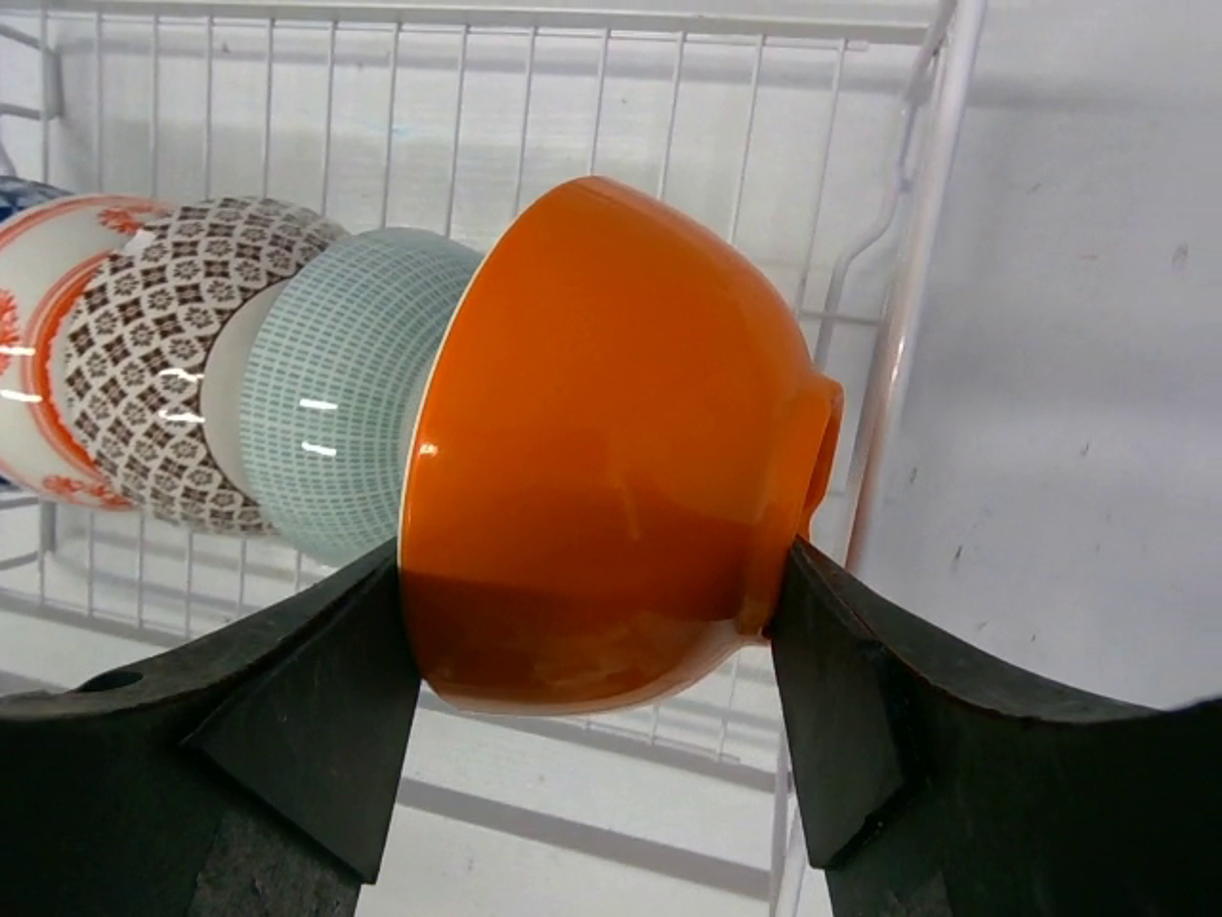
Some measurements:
**With the dish rack at (799, 132) as the destination, does the orange bowl at (621, 453) travel closer to the camera or farther from the camera?**
farther

**Is a gripper opening of 120 mm wide enough to fit around the orange bowl at (621, 453)? Write 1 for yes and 0 for no.**
1

**On the screen, to get to the dish rack at (799, 132), which vertical direction does the orange bowl at (621, 453) need to take?**
up

**Camera stays still; the dish rack at (799, 132) moves. Right or left to be horizontally centred?**
left

